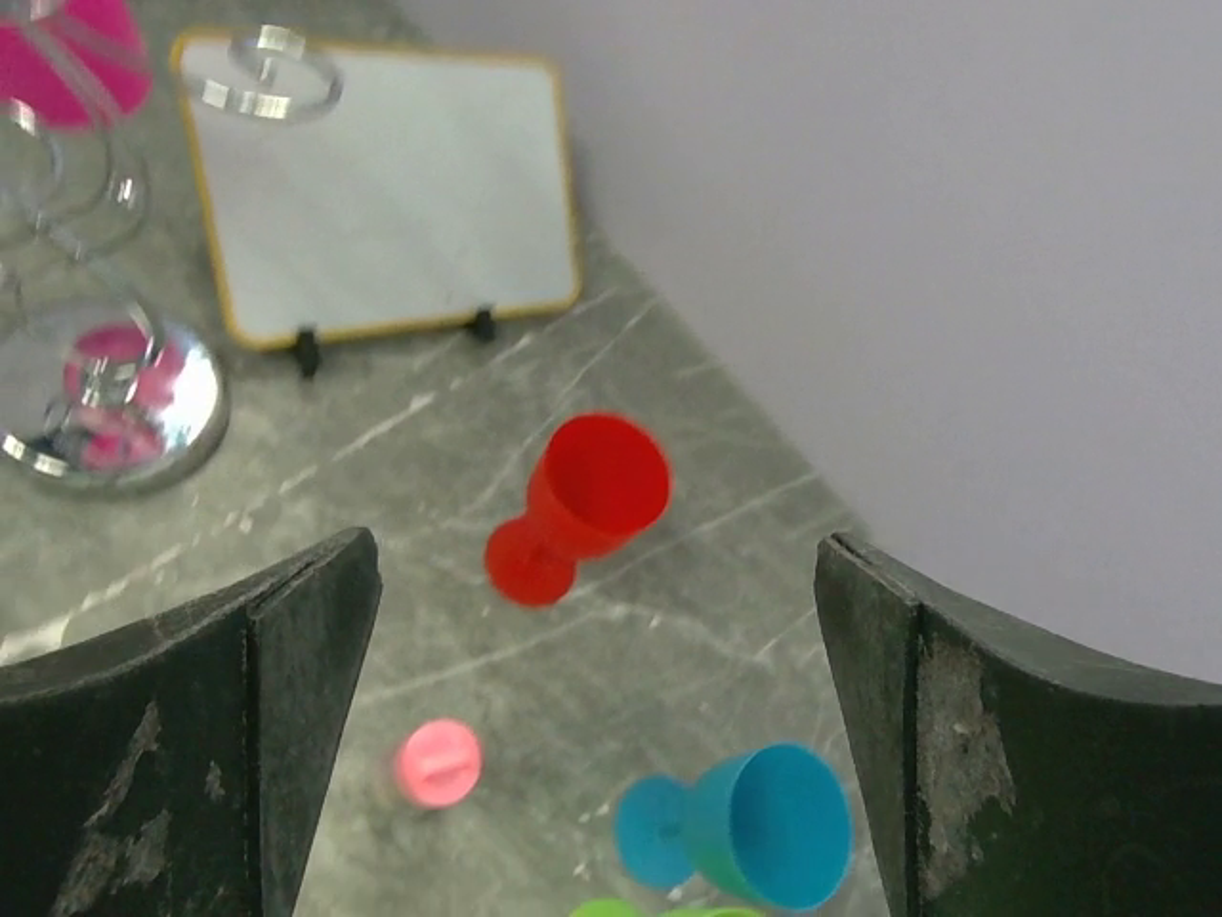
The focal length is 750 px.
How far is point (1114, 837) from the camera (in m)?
0.064
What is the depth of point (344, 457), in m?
0.565
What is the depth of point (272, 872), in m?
0.102
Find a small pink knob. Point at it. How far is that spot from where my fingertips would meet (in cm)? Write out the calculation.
Where the fingertips would meet: at (609, 538), depth ≈ 14.9 cm
Small pink knob: at (440, 763), depth ≈ 38.0 cm
Forward = object depth - fingertip depth = 38.0 - 14.9 = 23.1 cm
Right of the fingertips ≈ -9.1 cm
Down from the fingertips ≈ 14.1 cm
Straight-line distance = √(forward² + right² + down²) = √(23.1² + (-9.1)² + 14.1²) = 28.6 cm
